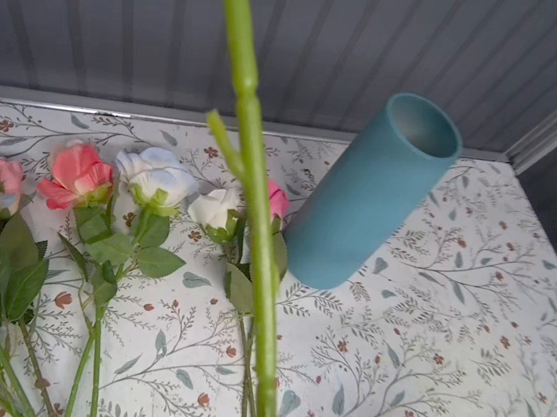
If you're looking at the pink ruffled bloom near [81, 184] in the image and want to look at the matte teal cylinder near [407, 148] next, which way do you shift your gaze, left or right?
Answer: right
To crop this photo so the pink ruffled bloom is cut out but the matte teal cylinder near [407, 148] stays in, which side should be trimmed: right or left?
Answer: left
